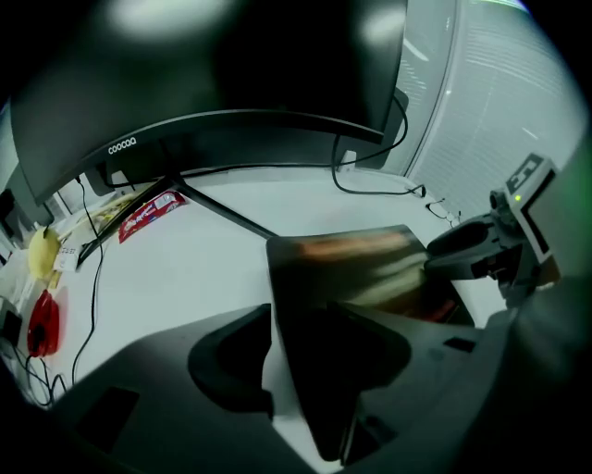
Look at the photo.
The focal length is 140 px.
Pixel (x=385, y=307) lies at roughly 12 cm from the camera.
Measured from the camera, pixel (x=250, y=287) is 12 cm away.
Pixel (x=307, y=132) is at a depth of 26 cm.
